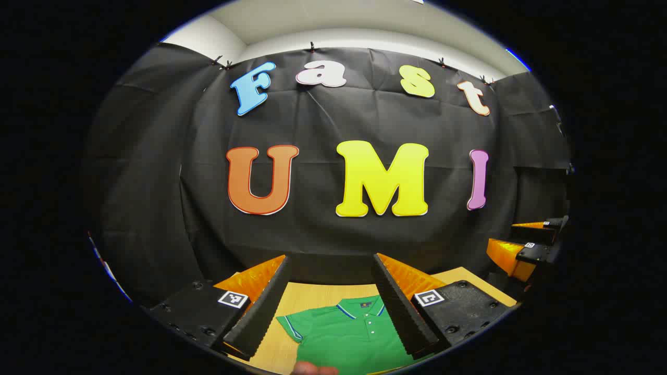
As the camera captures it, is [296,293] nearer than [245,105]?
Yes

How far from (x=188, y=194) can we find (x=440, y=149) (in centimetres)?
104.1

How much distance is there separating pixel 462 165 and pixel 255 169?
81.7 centimetres

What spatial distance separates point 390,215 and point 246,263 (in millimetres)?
617

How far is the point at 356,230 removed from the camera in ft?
1.81

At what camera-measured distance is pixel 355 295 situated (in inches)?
19.53

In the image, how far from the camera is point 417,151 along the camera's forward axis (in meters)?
0.53

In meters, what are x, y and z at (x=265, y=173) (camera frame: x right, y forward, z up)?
(-0.247, 0.580, 0.074)

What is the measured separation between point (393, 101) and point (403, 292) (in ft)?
2.41

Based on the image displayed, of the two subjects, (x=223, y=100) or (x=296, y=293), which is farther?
(x=223, y=100)

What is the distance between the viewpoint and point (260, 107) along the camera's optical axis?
58.8 centimetres

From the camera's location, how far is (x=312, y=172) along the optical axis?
57.6 centimetres

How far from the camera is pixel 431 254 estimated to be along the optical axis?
54.3 centimetres

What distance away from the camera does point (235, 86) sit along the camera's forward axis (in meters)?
0.59

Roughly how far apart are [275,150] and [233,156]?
7.55 inches

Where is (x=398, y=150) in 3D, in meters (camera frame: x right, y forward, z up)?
(0.233, 0.539, 0.160)

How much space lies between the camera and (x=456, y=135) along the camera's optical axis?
525mm

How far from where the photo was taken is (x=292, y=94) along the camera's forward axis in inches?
23.22

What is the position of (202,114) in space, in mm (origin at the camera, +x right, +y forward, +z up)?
(-622, 532, 417)

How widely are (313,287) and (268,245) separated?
0.843 ft

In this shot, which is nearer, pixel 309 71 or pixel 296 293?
pixel 296 293
